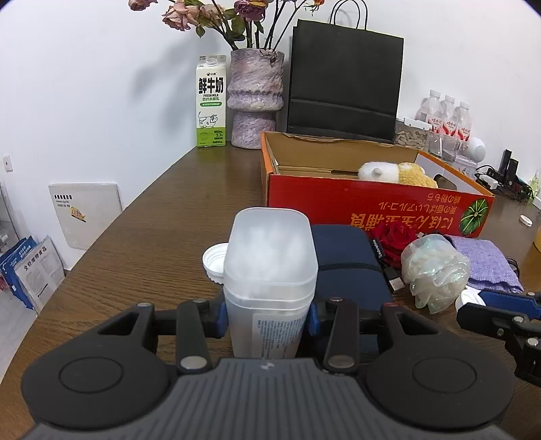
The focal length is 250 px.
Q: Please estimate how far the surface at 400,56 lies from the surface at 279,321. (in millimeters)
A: 609 mm
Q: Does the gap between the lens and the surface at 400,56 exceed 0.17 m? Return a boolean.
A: true
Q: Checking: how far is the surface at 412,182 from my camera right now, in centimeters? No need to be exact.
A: 33 cm
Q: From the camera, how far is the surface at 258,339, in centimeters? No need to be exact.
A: 11 cm
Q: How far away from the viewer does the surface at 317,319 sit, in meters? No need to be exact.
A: 0.10 m
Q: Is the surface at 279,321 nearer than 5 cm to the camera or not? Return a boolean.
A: false
